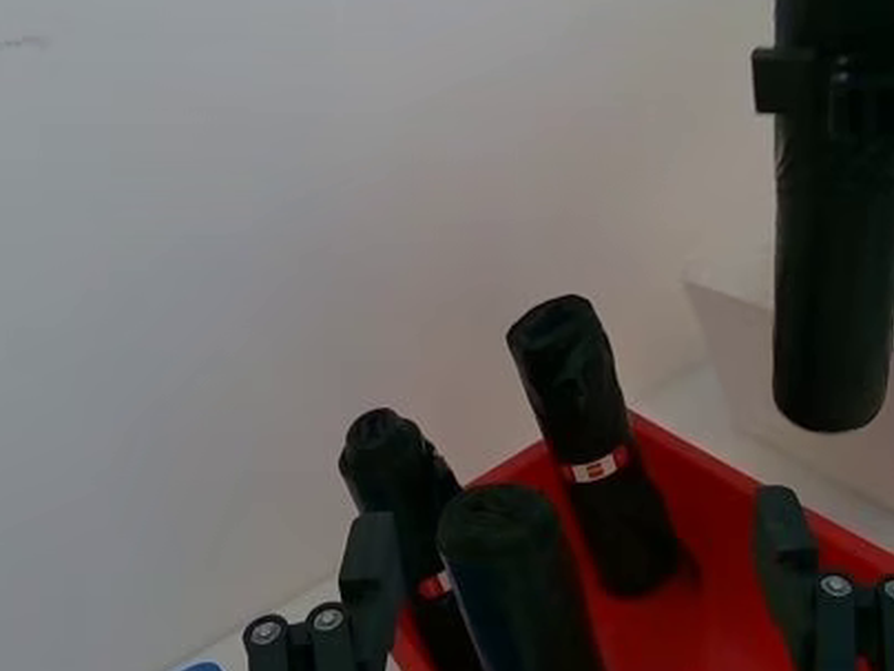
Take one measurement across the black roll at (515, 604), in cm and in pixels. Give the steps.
Real span ≈ 3.9 cm
Edge pixels: (466, 621), (579, 582)
Span in the image = √((579 - 466)² + (621 - 582)²) = 120 px
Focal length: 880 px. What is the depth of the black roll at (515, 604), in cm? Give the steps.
Depth = focal length · real span / span in the image = 880 · 3.9 / 120 = 28.6 cm
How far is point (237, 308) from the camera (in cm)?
48.9
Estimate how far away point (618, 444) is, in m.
0.418
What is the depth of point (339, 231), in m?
0.509
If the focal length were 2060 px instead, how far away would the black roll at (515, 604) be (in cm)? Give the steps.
Depth = focal length · real span / span in the image = 2060 · 3.9 / 120 = 67.0 cm
